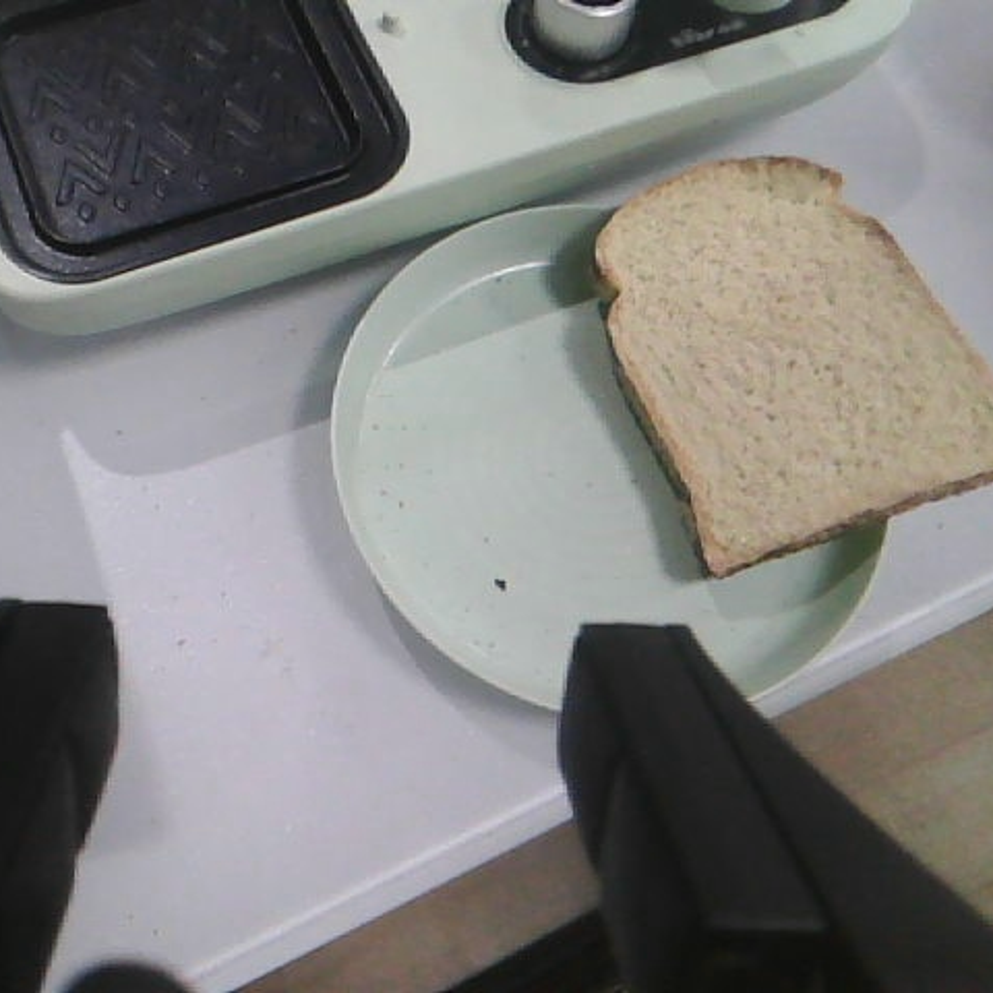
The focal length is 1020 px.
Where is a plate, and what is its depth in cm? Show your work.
Pixel: (512, 512)
Endpoints: (391, 282), (753, 696)
Span in pixels = √((753 − 391)² + (696 − 282)²) = 550 px
True span ≈ 18.4 cm
Depth = focal length × true span ÷ span in pixels = 1020 × 18.4 ÷ 550 = 34.1 cm
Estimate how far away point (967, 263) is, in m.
0.404
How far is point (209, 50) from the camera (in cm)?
35.9
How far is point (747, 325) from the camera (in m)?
0.358
